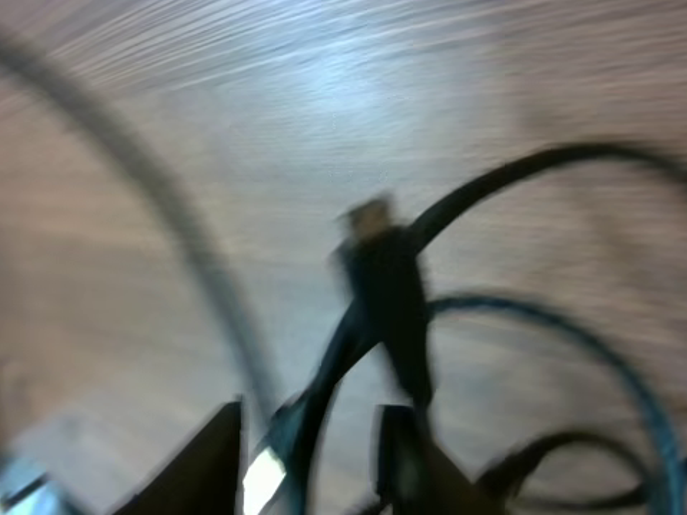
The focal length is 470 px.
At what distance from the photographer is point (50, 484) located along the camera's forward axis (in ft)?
2.205

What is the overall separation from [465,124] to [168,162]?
18.0cm

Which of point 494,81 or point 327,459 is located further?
point 327,459

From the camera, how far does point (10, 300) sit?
0.503 m

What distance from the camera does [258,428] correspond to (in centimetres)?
31.3

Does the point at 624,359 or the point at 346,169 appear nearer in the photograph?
the point at 624,359

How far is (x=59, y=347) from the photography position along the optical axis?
466 mm

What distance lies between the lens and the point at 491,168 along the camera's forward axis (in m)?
0.174

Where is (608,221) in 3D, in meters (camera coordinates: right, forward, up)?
(0.088, 0.160, 0.012)

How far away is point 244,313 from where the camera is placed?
11.03 inches

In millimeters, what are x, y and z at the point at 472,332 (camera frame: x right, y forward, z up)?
(54, 201, -32)

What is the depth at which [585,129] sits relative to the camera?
154mm

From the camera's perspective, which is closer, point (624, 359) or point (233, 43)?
point (624, 359)

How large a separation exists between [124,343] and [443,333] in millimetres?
288

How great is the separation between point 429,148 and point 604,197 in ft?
0.207

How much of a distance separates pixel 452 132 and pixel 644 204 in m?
0.067

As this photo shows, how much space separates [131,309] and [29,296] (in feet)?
0.641

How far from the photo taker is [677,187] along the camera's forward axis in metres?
0.146

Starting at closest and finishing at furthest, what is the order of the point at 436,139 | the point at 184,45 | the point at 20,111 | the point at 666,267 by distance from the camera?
1. the point at 666,267
2. the point at 436,139
3. the point at 184,45
4. the point at 20,111

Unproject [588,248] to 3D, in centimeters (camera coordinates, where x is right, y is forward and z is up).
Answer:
(8.5, 16.6, 0.3)

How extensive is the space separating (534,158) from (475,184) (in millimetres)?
23

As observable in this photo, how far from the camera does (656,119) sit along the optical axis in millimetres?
144

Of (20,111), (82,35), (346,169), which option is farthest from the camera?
(20,111)
